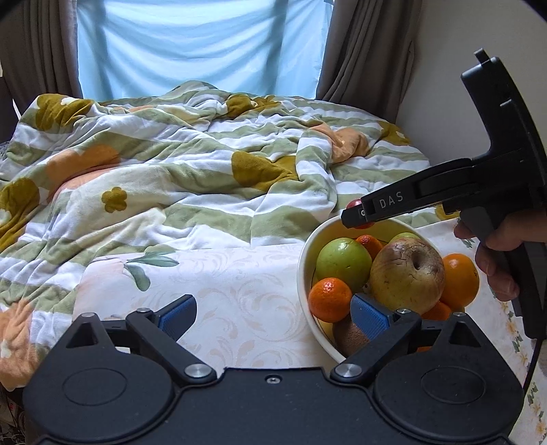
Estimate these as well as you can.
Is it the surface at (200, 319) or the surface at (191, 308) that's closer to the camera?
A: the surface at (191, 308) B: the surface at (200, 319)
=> A
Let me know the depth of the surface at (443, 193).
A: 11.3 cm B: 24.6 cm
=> A
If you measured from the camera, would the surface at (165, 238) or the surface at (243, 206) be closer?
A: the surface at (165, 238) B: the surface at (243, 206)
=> A
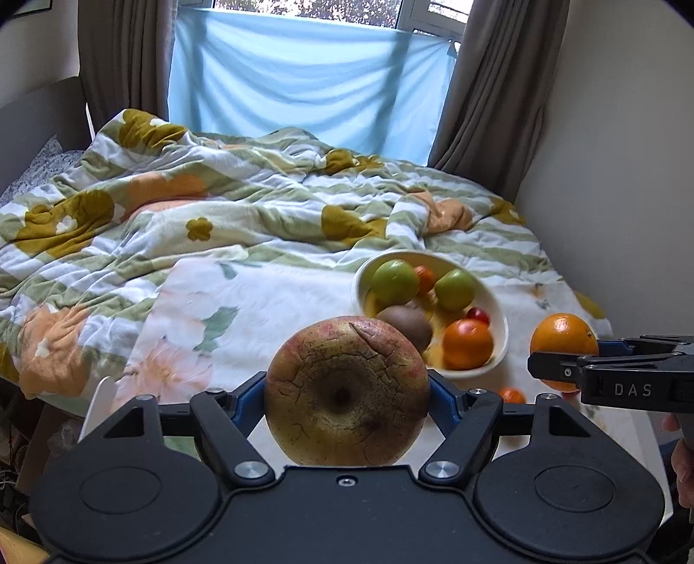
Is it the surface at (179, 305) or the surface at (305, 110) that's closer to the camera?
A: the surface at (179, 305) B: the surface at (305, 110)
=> A
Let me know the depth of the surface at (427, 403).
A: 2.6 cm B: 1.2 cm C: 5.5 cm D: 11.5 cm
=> D
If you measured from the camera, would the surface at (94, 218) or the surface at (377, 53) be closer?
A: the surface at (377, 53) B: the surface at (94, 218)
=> B
